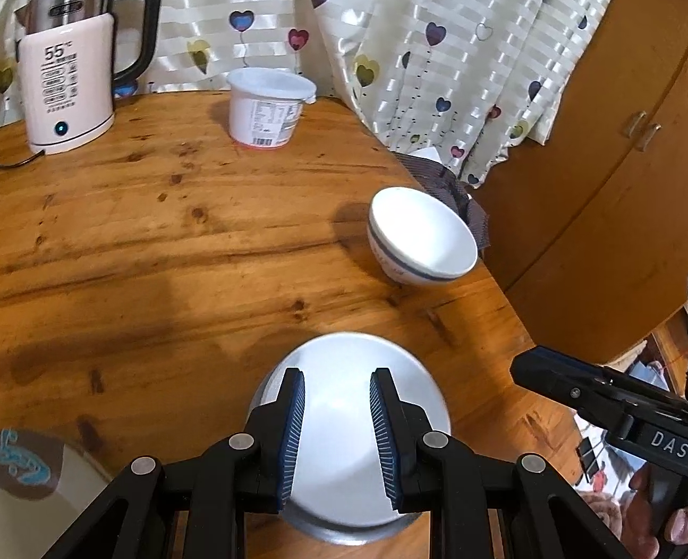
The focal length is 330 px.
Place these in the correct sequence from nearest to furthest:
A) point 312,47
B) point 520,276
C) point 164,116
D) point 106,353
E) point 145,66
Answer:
point 106,353 → point 145,66 → point 164,116 → point 312,47 → point 520,276

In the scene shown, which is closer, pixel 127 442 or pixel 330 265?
pixel 127 442

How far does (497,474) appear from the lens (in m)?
0.066

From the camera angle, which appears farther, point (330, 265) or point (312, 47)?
point (312, 47)

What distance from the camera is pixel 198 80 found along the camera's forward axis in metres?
0.473

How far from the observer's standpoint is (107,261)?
0.750 ft

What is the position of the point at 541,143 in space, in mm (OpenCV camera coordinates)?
(596, -416, 792)

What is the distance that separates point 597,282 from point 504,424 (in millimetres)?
762

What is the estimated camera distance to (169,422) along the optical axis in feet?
0.582

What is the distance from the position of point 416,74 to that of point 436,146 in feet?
0.883

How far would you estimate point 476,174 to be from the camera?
933 millimetres

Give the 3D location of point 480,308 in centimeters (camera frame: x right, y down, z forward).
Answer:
(15.3, 3.2, 34.5)

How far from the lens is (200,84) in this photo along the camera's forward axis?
47.8cm

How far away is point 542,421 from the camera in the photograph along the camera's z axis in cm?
27.5

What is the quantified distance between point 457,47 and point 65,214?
88.9 cm

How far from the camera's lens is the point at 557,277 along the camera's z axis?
84.9 centimetres

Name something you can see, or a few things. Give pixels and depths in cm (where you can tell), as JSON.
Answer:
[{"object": "round wooden table", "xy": [124, 257], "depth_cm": 23.8}, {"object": "pink electric kettle", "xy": [71, 71]}, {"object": "metal bowl", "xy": [353, 534], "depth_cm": 13.3}, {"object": "white bowl", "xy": [337, 407]}, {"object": "wooden cupboard", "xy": [625, 147]}, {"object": "white plastic tub", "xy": [268, 108], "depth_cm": 34.9}]

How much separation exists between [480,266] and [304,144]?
0.968 feet
